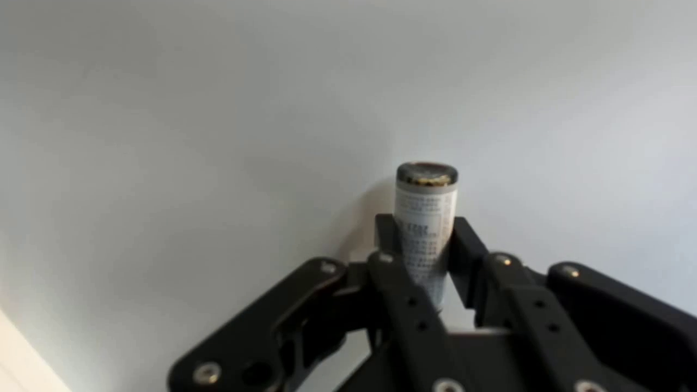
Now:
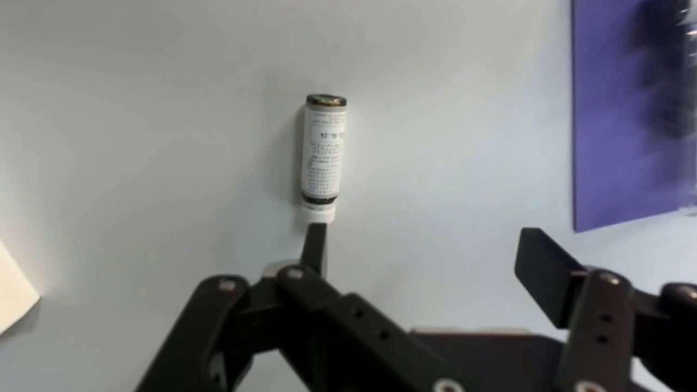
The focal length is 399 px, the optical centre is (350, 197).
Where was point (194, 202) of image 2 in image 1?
hidden
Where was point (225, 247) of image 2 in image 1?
hidden
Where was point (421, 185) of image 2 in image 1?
hidden
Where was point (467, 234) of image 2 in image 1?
hidden
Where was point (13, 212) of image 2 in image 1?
[58, 325]
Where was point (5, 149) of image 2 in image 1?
[44, 256]
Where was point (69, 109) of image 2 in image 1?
[122, 206]
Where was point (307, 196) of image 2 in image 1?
hidden
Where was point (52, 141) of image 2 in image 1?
[102, 245]
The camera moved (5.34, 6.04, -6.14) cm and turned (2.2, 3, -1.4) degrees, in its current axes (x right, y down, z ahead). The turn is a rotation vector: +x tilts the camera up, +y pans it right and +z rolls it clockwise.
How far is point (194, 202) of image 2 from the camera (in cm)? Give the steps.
In image 1: hidden, so can't triangulate
Depth ≈ 26.2 cm
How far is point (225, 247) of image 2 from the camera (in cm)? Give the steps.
In image 1: hidden, so can't triangulate
Depth ≈ 27.5 cm
